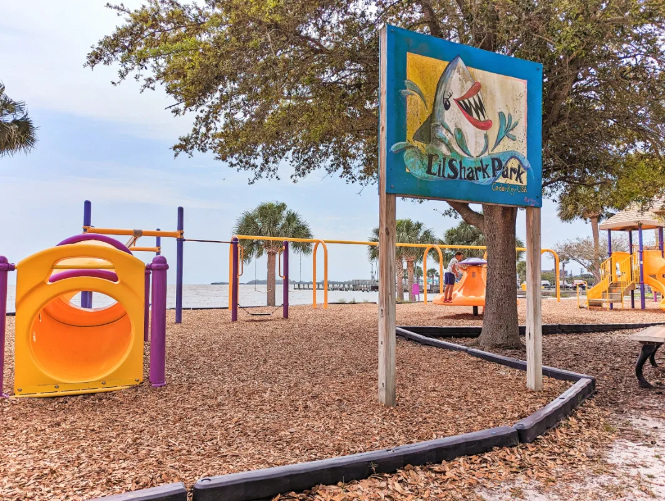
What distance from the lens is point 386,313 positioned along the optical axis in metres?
3.68

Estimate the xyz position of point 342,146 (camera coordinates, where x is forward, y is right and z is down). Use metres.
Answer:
(9.09, 0.20, -2.05)

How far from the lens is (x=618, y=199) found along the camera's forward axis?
24.2 feet

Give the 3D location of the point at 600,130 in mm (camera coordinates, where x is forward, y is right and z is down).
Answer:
(6438, 3735, -1669)

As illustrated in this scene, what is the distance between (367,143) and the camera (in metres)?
8.62

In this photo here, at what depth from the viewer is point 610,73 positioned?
6.10 meters

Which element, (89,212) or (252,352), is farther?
(89,212)

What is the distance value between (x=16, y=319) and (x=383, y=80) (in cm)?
366

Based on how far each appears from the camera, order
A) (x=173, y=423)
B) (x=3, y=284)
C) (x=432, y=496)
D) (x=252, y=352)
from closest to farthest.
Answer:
(x=432, y=496), (x=173, y=423), (x=3, y=284), (x=252, y=352)

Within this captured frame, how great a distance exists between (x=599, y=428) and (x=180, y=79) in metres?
6.76

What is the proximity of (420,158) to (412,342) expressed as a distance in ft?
13.0

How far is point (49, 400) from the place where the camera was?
3.92m

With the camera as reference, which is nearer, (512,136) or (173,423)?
(173,423)

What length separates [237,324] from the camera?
9.01 metres

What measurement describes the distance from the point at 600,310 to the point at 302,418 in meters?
13.1

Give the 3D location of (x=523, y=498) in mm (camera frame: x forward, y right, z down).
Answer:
(2426, 1003, 1302)

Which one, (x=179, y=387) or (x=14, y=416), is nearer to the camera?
(x=14, y=416)

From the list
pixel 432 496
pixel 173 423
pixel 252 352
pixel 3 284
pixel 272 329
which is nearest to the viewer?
pixel 432 496

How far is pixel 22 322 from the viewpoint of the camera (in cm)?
391

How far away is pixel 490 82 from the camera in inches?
165

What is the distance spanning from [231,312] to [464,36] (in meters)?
7.15

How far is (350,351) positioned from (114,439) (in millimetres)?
3645

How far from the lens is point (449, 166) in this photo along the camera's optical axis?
3852 mm
